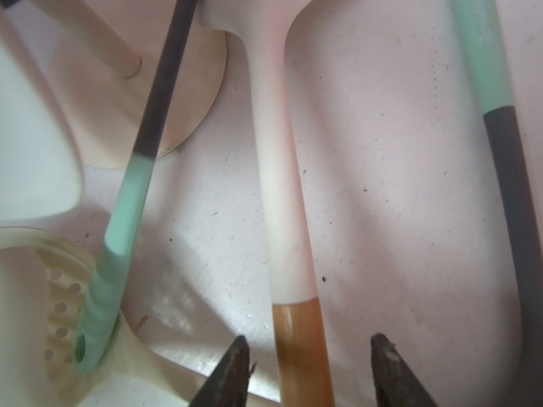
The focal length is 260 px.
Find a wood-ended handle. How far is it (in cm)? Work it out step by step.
Pixel: (298, 372)
Edges: (279, 372), (329, 365)
Span in the image = sqrt((329 - 279)^2 + (372 - 365)^2) = 50 px
Real span: about 1.7 cm
Depth = focal length * real span / span in the image = 260 * 1.7 / 50 = 8.8 cm
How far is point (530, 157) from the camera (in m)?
0.141
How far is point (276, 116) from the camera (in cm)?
10.4
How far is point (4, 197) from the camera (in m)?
0.073
